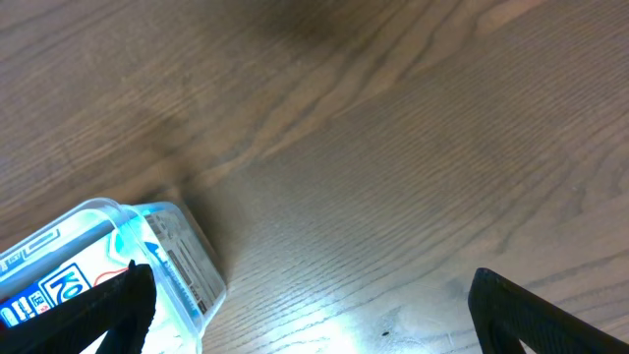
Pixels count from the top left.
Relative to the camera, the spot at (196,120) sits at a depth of 30.2cm.
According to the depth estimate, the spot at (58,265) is 28.3cm from the camera.
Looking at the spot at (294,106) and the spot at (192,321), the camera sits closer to the spot at (192,321).
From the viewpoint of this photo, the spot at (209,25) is 29.8cm away.
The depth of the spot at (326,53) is 29.1cm.
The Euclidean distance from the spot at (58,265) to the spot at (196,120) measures 17.8cm.
